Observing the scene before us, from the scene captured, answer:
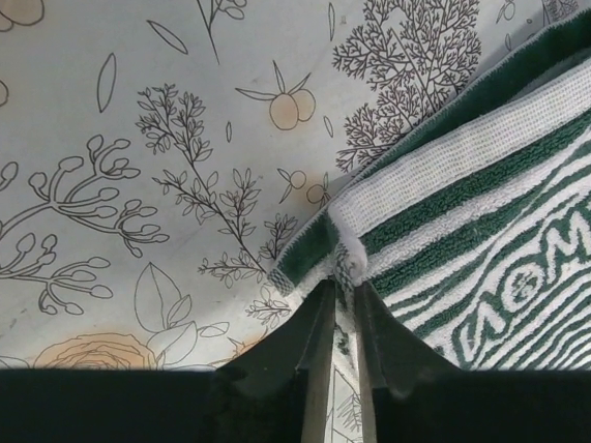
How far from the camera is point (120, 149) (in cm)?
12.1

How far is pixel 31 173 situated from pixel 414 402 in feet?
0.359

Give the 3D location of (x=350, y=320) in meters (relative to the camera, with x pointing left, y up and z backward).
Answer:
(-0.020, -0.036, -0.159)

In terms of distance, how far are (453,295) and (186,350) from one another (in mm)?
110

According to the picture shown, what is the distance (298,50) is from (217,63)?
0.024 m

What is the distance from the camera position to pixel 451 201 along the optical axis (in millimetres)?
154

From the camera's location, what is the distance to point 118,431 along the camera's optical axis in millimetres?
33

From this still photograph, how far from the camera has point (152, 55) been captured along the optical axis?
0.115 meters

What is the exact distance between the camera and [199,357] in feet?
0.526

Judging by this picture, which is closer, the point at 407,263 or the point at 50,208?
the point at 50,208

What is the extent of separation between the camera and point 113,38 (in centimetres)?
11.0

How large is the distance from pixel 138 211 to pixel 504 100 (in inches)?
5.24

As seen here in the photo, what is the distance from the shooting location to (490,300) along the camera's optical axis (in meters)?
0.207

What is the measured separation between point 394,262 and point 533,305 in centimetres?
12.5

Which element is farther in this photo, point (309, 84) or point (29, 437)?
point (309, 84)

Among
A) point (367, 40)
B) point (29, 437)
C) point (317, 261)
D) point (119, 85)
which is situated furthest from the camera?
point (317, 261)

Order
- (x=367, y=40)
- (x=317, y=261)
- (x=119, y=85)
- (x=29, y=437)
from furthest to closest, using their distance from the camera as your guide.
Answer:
(x=317, y=261) → (x=367, y=40) → (x=119, y=85) → (x=29, y=437)

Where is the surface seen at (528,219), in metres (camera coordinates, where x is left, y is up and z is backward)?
(-0.106, 0.001, -0.191)

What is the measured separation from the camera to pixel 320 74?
0.442 ft

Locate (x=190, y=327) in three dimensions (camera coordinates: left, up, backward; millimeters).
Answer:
(34, -36, -154)

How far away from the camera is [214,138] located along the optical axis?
13.0 centimetres

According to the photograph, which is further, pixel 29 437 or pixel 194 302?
pixel 194 302

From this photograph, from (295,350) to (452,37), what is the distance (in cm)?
12.1
